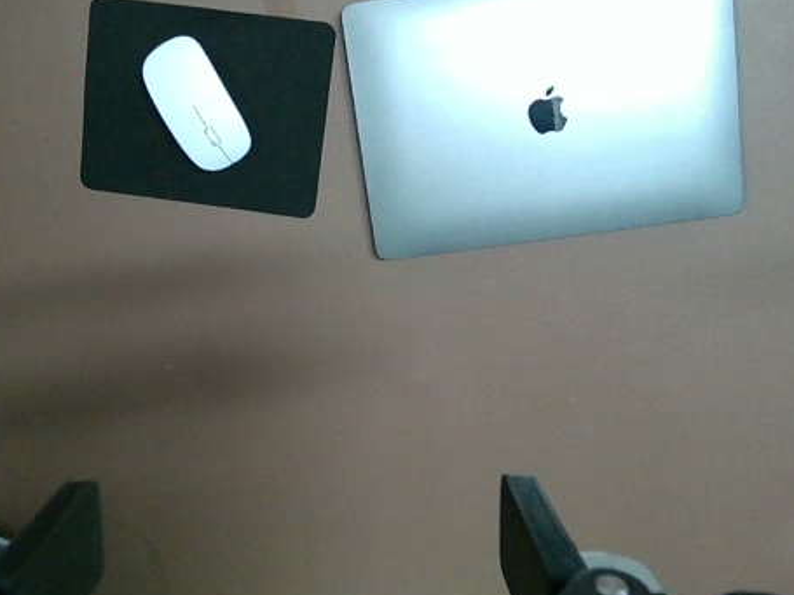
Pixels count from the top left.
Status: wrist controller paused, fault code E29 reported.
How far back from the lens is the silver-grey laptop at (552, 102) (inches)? Around 21.3 inches
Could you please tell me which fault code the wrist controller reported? The wrist controller reported fault code E29.
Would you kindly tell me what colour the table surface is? The table surface is brown.
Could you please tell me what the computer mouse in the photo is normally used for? Moving a pointer and clicking
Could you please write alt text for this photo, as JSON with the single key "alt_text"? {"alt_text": "A closed silver laptop beside a white mouse on a black mouse pad, on a brown surface, with dark gripper fingers at the bottom edge."}
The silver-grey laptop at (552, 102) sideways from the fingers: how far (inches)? 6.8 inches right
